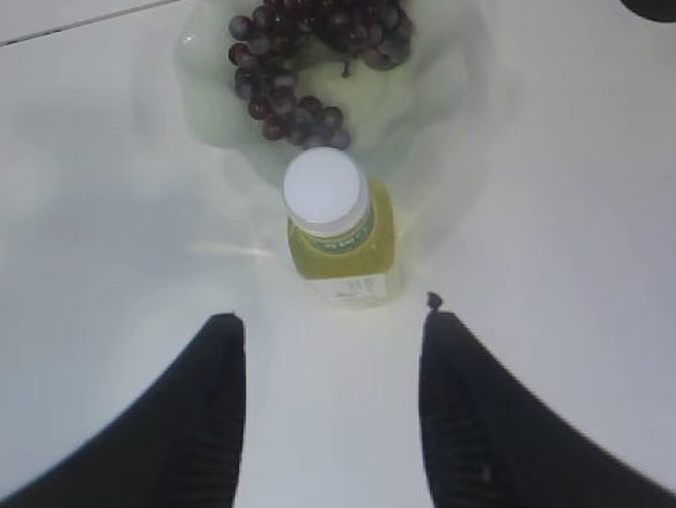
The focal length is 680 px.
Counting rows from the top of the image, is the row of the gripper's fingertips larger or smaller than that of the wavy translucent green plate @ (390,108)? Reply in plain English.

The row number is larger for the gripper's fingertips.

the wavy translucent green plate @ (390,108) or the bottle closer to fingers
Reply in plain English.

The hand is nearer to either the wavy translucent green plate or the bottle, and that one is the bottle.

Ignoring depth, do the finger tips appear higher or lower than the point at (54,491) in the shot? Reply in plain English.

The finger tips are higher in the shot.

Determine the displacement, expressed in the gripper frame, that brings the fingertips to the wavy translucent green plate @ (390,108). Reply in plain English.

The TCP reaches the wavy translucent green plate @ (390,108) after a tool-frame translation of 52 mm to the right, 66 mm down and 427 mm forward.

